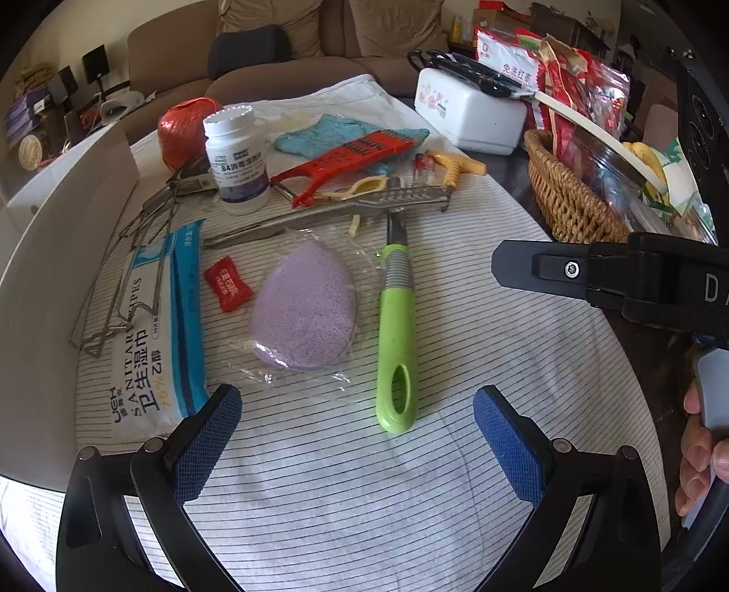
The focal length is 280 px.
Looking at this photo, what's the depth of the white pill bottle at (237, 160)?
Roughly 19.0 centimeters.
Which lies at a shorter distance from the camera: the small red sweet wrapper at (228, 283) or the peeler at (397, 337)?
The closer one is the peeler.
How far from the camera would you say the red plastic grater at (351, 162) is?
I'd estimate 24.3 centimeters.
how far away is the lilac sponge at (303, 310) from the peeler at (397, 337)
Roughly 5.6 centimeters.
